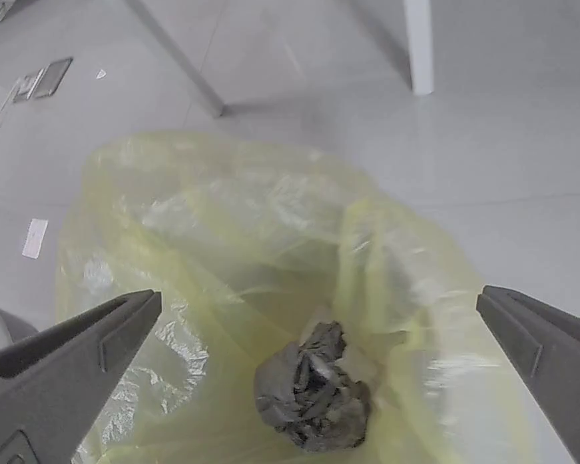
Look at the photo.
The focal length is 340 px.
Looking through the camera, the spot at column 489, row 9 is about 0.474 m away.
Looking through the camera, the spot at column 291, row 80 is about 0.569 m away.
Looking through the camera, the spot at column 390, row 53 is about 0.517 m away.
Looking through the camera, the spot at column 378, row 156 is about 0.474 m away.
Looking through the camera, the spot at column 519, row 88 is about 0.422 m away.
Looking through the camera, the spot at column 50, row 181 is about 0.712 m away.
